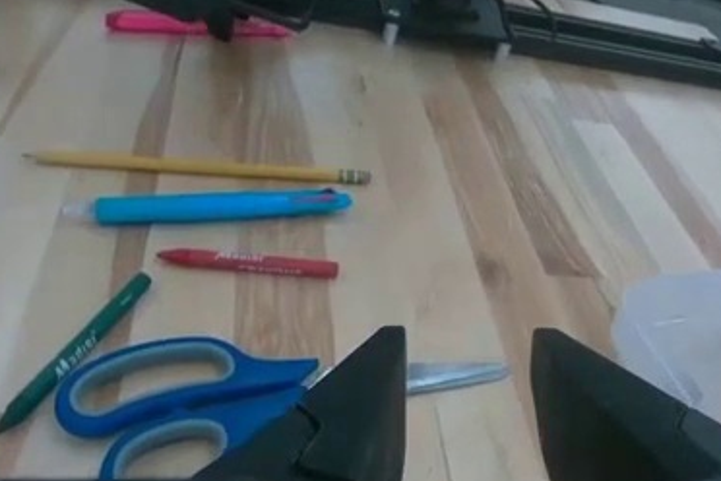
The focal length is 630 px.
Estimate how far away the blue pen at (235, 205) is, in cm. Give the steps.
Real span ≈ 14.8 cm
Edges: (63, 213), (349, 201)
Span in pixels = √((349 - 63)² + (213 - 201)²) = 286 px
Depth = focal length × real span / span in pixels = 630 × 14.8 / 286 = 32.6 cm
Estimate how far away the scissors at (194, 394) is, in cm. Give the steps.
Real span ≈ 9.9 cm
Edges: (63, 426), (317, 365)
Span in pixels = √((317 - 63)² + (426 - 365)²) = 261 px
Depth = focal length × real span / span in pixels = 630 × 9.9 / 261 = 23.9 cm
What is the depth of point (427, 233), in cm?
37.4
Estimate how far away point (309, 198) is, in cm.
35.4
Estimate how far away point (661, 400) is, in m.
0.077
